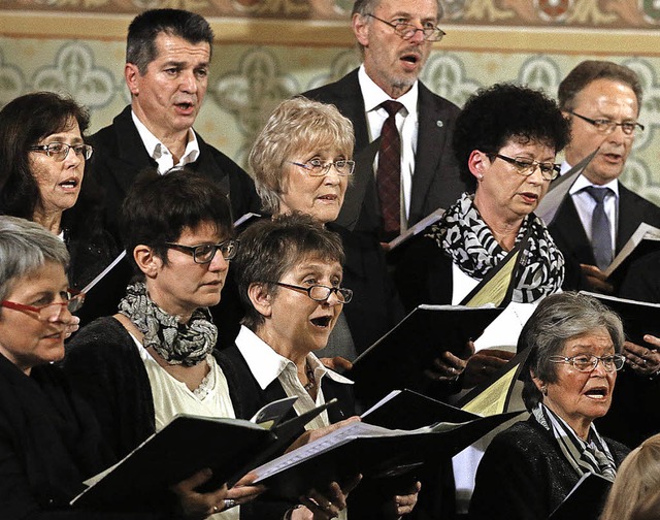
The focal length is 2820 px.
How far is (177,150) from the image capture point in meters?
9.11

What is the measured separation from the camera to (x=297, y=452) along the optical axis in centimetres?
571

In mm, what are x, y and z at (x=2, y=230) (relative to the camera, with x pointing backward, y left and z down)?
(-5574, 646, -58)

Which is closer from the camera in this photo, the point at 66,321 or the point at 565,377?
the point at 66,321

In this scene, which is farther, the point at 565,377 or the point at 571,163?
the point at 571,163

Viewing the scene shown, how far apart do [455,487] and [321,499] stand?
5.99ft

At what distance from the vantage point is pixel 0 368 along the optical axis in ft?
17.8

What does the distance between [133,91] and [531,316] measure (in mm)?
1746

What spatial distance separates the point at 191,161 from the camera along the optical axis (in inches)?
361

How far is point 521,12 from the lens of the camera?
11.8 meters

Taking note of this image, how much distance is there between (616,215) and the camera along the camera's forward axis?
34.5ft

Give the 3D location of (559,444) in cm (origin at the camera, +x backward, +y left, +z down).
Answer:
(-769, -63, 50)

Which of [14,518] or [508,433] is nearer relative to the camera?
[14,518]

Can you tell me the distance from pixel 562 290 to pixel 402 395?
116 inches

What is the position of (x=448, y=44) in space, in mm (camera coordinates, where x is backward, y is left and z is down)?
(-11734, -491, -894)

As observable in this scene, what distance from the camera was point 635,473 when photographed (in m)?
5.37

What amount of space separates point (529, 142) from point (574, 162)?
1.89 m

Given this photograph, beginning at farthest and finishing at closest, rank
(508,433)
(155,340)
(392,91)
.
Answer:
(392,91), (508,433), (155,340)

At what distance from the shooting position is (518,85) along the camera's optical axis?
30.8 ft

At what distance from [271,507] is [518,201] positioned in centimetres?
255

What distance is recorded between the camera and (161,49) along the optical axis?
30.1 feet

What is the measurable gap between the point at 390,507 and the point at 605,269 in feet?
11.1

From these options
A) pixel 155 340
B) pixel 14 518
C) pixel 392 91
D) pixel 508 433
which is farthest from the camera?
pixel 392 91
